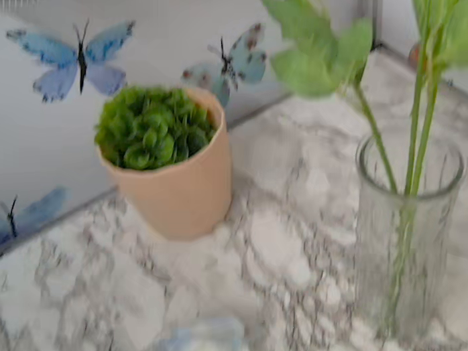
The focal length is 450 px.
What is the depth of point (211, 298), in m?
0.48
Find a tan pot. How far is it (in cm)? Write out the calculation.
Location: (179, 195)
Opposite edges: (133, 205), (228, 137)
Size in the image = sqrt((228 - 133)^2 + (205 - 137)^2) = 117 px
True size ≈ 11.9 cm
Distance = focal length * true size / size in the image = 450 * 11.9 / 117 = 45.8 cm
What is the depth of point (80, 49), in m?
0.55
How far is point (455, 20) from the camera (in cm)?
25.8
